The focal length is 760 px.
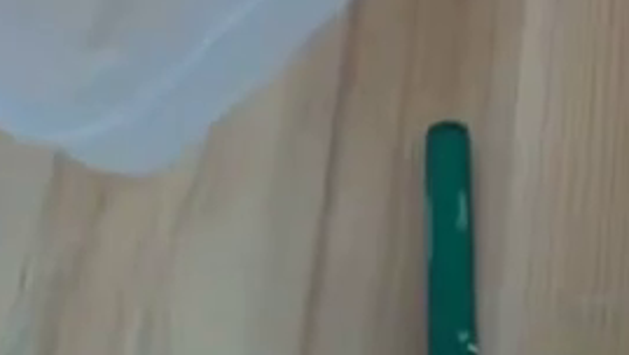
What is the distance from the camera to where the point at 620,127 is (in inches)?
5.24

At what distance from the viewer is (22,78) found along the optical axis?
0.155 m

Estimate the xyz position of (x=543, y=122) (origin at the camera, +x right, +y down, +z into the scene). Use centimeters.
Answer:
(4.2, -1.0, 13.6)

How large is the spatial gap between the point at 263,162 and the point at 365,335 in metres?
0.038

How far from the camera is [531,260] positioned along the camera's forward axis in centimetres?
12.7

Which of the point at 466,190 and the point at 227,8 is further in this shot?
the point at 227,8

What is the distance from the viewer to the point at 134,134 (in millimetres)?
144

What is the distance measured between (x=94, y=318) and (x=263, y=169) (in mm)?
40

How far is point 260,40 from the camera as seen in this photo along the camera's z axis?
0.490 feet

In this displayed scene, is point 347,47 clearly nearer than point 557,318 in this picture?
No

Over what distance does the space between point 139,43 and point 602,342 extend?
0.336 feet

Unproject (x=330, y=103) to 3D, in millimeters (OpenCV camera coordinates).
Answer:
(3, -14, 146)

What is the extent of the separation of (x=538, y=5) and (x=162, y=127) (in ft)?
0.244

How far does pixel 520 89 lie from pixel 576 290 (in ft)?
0.129

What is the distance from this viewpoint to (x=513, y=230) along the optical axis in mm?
129

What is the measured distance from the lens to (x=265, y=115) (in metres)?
0.147

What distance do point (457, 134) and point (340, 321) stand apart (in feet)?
0.129

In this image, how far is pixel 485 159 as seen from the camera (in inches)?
5.34

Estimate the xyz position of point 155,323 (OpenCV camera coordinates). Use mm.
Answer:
(-28, 26, 135)

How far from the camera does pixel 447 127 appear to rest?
0.137 metres
